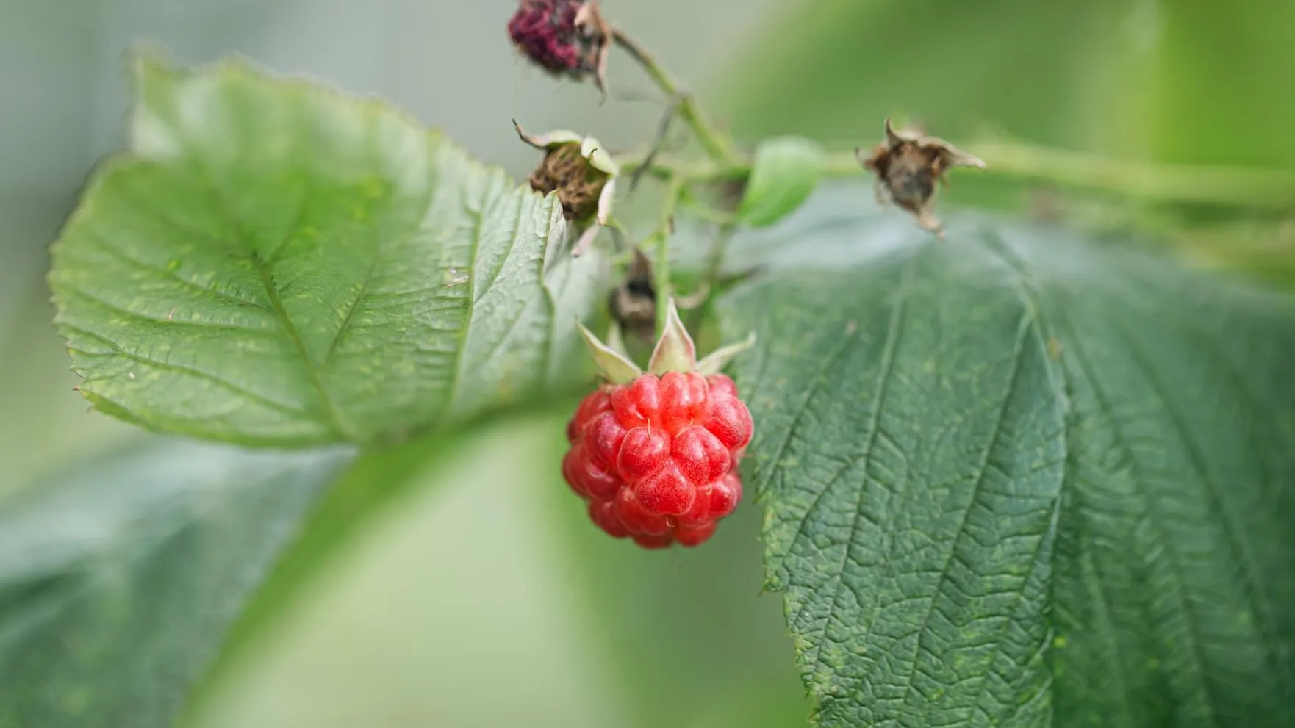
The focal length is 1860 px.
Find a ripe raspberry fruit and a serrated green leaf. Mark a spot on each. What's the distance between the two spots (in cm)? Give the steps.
Ripe raspberry fruit: pixel (658, 444), depth ≈ 17.1 cm
Serrated green leaf: pixel (307, 270), depth ≈ 16.1 cm
Difference in the image plane ≈ 3.4 cm
Depth difference = 17.1 - 16.1 = 1.0 cm
Straight-line distance = sqrt(difference in the image plane^2 + depth difference^2) = sqrt(3.4^2 + 1.0^2) = 3.5 cm
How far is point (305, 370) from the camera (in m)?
0.179
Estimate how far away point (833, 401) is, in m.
0.187
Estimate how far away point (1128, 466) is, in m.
0.193
